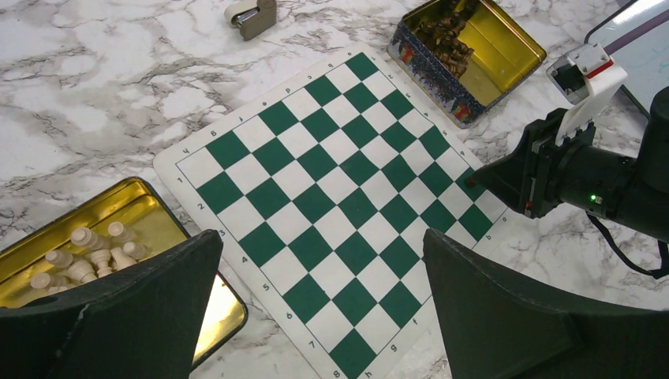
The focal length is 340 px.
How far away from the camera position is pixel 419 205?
0.424 m

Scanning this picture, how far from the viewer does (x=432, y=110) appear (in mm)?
478

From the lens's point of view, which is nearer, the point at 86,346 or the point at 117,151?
the point at 86,346

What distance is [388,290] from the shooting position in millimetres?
378

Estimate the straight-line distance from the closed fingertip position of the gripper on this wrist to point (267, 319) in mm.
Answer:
230

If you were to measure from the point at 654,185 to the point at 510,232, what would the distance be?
20.2cm

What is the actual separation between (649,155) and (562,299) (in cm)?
24.5

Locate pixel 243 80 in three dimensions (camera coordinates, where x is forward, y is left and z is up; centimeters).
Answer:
(43.0, 11.9, 14.3)

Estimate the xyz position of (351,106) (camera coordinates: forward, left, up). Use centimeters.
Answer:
(45.1, -1.8, 11.5)

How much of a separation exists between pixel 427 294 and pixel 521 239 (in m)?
0.158

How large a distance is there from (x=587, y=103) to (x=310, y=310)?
1.029 ft

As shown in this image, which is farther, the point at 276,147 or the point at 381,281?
the point at 276,147

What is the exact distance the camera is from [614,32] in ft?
1.827

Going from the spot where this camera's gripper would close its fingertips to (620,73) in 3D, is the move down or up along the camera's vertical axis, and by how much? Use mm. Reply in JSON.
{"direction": "up", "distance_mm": 117}

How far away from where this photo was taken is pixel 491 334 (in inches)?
3.36

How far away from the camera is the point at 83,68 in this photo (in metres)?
0.388

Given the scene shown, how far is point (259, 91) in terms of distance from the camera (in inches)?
16.89

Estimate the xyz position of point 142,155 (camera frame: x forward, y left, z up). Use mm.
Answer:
(369, 213, 42)

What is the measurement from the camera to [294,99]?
1.427 ft

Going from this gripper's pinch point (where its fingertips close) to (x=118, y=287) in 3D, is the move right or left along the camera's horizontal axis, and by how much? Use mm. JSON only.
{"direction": "left", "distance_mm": 47}

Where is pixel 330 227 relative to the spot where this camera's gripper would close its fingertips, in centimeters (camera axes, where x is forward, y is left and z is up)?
(23.9, 0.1, -2.0)

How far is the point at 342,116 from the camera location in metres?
0.443

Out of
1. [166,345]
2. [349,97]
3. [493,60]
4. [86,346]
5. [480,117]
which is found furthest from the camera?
[493,60]

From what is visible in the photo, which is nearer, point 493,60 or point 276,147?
point 276,147

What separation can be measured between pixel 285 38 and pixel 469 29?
304mm

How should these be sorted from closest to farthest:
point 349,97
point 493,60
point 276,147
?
point 276,147 → point 349,97 → point 493,60

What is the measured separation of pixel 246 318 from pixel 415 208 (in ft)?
0.764
